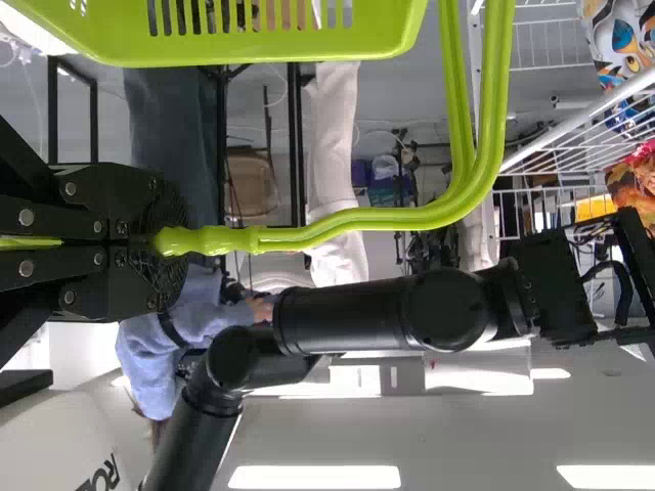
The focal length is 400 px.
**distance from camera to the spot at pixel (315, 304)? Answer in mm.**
382 millimetres

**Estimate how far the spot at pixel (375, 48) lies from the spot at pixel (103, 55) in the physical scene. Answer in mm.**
239 millimetres

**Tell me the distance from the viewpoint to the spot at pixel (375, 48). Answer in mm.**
352 millimetres

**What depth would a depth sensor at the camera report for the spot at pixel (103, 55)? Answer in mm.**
351 millimetres

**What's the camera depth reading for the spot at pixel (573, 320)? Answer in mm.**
322 millimetres

